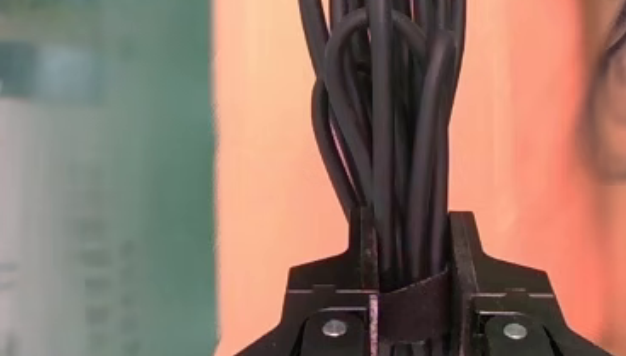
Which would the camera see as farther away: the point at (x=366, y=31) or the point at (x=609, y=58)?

point at (x=609, y=58)

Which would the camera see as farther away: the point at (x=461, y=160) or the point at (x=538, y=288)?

point at (x=461, y=160)

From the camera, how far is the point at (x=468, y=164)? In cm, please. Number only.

24.7

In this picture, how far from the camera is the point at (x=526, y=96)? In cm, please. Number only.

23.8

